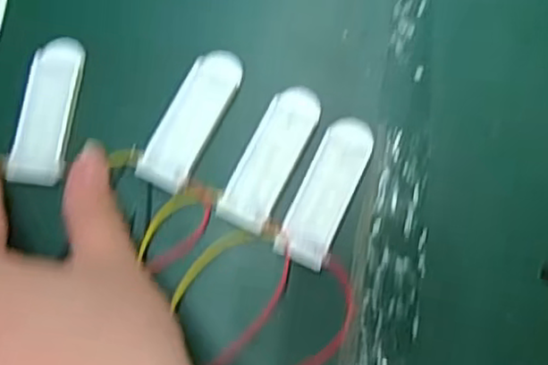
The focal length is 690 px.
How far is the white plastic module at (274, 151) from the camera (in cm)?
27.4
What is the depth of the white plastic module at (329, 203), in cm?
27.2
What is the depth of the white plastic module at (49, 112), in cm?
28.3
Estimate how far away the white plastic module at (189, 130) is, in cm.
28.0
